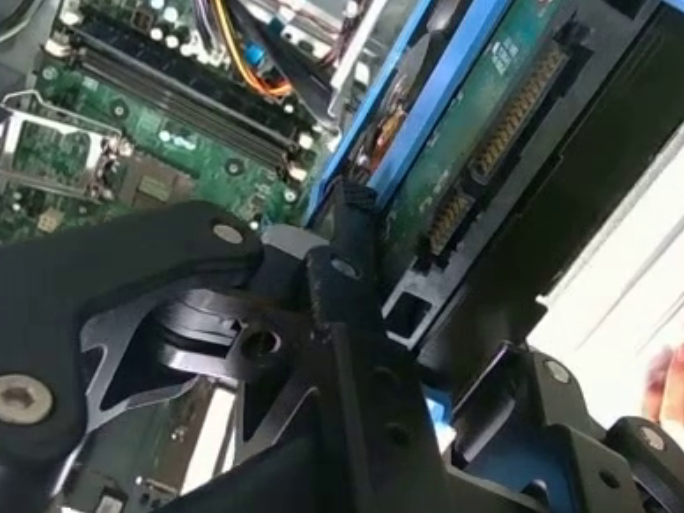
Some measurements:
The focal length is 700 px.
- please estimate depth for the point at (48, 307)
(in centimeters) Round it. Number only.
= 8
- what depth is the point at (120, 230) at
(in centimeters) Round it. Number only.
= 10
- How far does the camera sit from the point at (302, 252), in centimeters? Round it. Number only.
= 12
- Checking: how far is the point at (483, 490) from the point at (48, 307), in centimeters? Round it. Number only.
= 6
